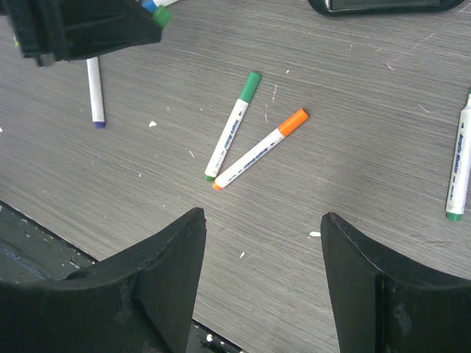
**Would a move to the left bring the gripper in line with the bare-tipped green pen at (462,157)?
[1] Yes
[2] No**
2

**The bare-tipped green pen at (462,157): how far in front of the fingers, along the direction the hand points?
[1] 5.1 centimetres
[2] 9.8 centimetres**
2

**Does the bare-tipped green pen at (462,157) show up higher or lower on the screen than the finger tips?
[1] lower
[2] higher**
2

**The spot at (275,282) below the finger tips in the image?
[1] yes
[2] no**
1

